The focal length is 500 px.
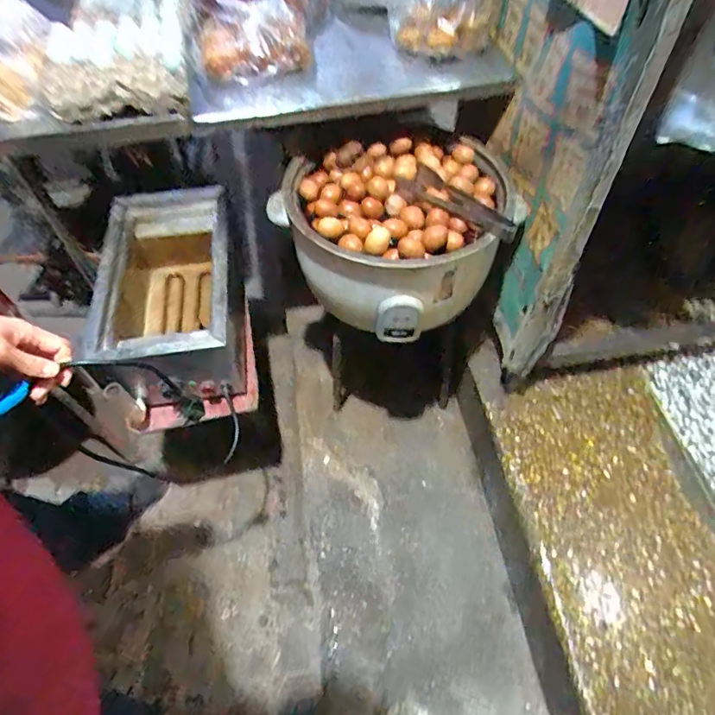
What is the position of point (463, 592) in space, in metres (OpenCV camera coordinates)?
(0.227, 0.505, 1.067)

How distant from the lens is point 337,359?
1.421 meters

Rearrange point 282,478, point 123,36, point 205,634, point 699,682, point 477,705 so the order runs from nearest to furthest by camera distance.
point 699,682, point 477,705, point 123,36, point 205,634, point 282,478

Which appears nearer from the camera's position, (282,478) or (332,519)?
(332,519)

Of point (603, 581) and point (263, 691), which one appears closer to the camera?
point (603, 581)

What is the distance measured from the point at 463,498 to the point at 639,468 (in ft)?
1.223

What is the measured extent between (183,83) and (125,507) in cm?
103.7

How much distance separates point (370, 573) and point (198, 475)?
558 mm

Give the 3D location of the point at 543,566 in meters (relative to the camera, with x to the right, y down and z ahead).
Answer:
(0.343, 0.386, 0.914)

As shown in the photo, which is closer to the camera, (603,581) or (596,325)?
(603,581)

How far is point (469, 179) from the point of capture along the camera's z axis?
93.9 centimetres

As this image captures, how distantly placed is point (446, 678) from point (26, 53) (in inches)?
59.46

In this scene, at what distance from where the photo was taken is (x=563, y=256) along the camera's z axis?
892 mm

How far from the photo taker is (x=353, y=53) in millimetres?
962

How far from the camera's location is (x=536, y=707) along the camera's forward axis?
2.982 feet

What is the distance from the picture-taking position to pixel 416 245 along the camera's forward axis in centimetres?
84.0

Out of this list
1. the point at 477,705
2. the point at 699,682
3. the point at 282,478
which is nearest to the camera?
the point at 699,682

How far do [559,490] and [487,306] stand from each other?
0.421m

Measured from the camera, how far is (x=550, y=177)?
0.950m

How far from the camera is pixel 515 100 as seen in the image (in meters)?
0.859

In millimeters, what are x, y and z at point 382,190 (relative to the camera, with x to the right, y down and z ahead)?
(45, -306, 910)

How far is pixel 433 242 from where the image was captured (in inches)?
32.87

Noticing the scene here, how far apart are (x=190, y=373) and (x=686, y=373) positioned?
1144 millimetres
